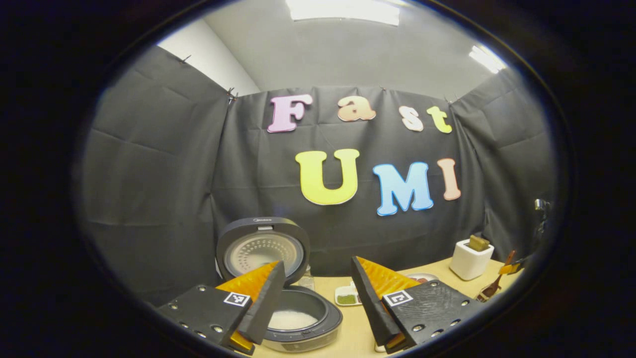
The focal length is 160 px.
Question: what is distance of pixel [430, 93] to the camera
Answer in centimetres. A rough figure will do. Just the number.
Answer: 203

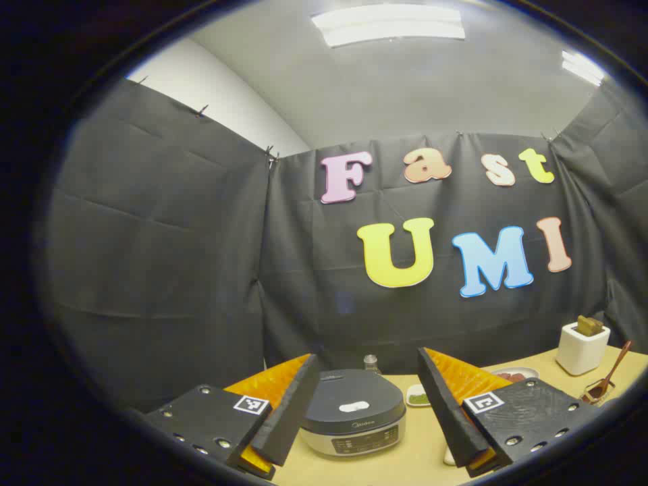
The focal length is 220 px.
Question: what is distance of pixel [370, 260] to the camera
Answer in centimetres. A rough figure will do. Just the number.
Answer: 95

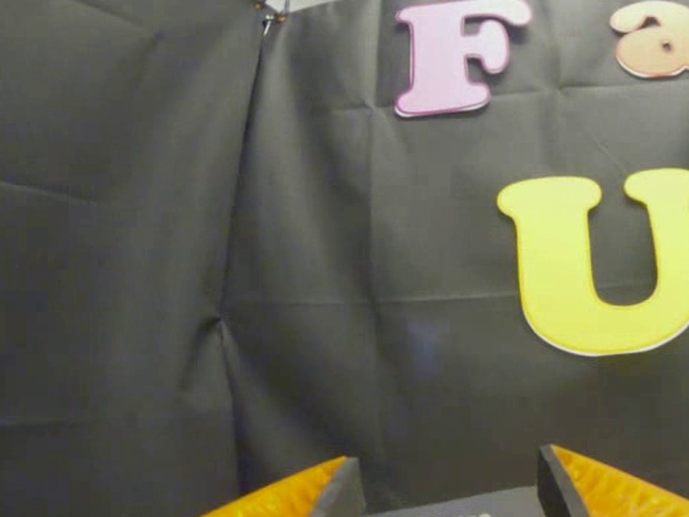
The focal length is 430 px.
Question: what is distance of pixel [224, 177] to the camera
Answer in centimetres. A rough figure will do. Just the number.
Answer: 92

